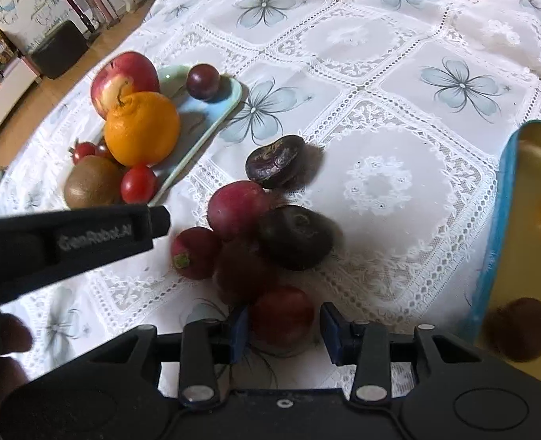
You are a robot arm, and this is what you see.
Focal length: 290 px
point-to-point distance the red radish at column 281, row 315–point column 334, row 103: 17 centimetres.
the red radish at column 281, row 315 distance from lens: 13 centimetres.
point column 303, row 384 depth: 15 centimetres.
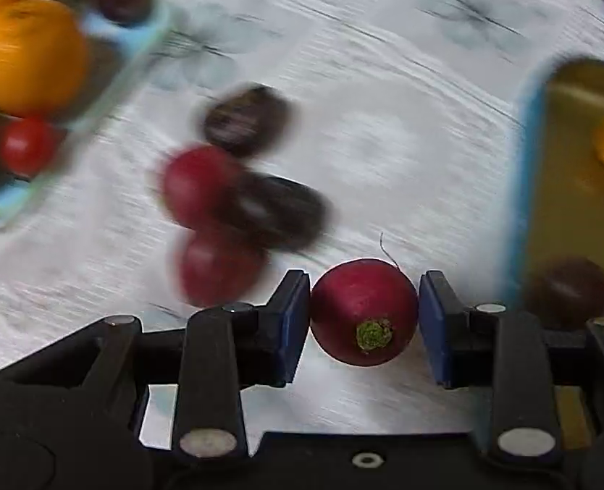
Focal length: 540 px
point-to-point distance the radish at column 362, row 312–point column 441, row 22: 25 centimetres.
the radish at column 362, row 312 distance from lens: 14 centimetres.
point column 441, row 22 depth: 32 centimetres.
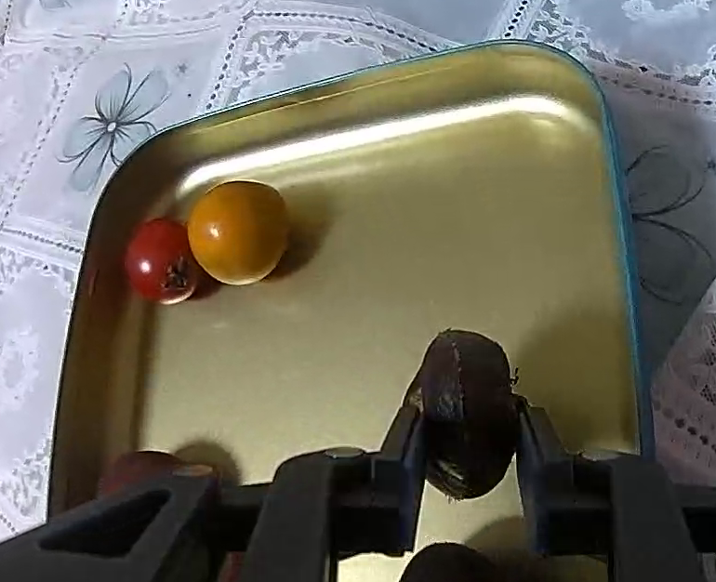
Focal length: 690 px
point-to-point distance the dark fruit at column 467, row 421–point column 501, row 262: 11 centimetres.
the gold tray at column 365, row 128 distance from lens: 26 centimetres.
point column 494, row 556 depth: 20 centimetres.
